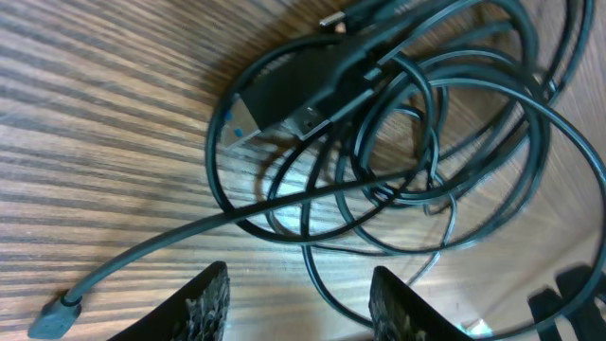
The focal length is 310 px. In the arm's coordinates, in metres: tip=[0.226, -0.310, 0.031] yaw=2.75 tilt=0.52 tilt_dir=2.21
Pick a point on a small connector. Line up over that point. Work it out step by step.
Small connector: at (60, 313)
Going straight down, the gripper lands at: (254, 190)
Gap right in the picture: about -0.081 m
Gap up in the picture: about -0.029 m
Picture right, in the arm's axes = (cos(yaw), sin(yaw)) = (cos(2.75), sin(2.75)) = (-0.924, 0.382)
Picture up, in the arm's axes = (-sin(yaw), cos(yaw)) = (-0.382, -0.924)
Move = gap right * picture right + gap up * picture up = -0.081 * (-0.924, 0.382) + (-0.029) * (-0.382, -0.924) = (0.086, -0.004) m
Goal = tip + move = (0.226, -0.310) + (0.086, -0.004) = (0.312, -0.314) m
Length of the move = sqrt(0.086^2 + (-0.004)^2) = 0.086 m
Lined up already (within 0.02 m)? 0.086 >= 0.02, so no
